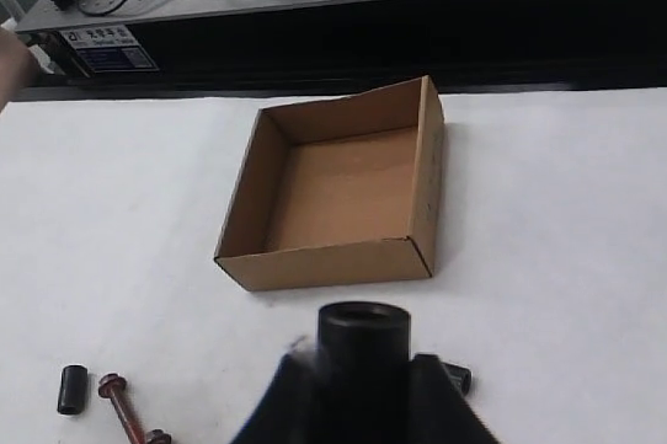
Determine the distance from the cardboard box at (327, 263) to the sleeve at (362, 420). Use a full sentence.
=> The segment joining the cardboard box at (327, 263) and the sleeve at (362, 420) has a length of 29.8 centimetres.
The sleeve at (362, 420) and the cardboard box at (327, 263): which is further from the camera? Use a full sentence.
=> Between the cardboard box at (327, 263) and the sleeve at (362, 420), the one that lies farther from the camera is the cardboard box.
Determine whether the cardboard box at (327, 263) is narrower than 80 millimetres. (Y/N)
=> N.
